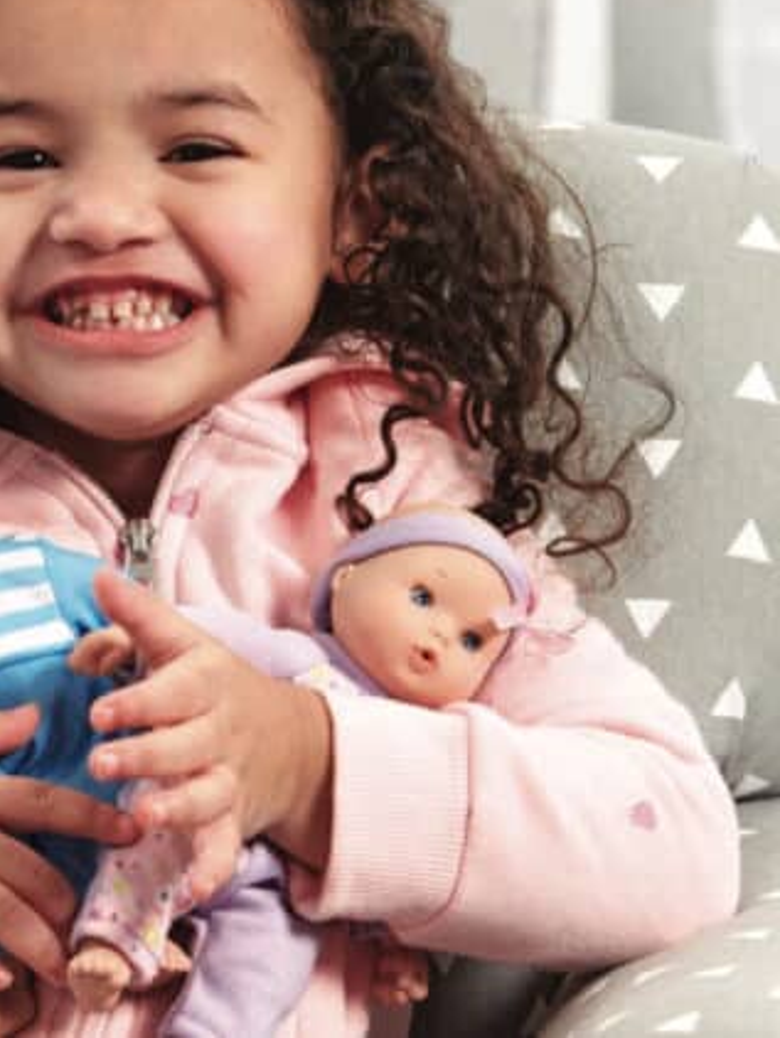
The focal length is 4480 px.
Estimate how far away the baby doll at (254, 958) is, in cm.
107.1
